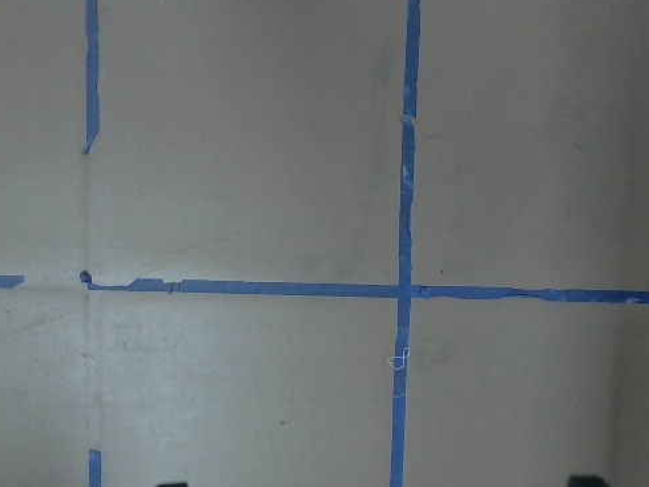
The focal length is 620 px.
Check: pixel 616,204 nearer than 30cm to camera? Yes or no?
no
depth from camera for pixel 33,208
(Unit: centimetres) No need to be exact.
49
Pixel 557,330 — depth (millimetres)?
486
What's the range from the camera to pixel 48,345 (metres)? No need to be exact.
0.50
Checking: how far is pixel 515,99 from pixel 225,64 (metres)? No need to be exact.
0.22
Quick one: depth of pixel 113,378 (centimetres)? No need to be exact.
50
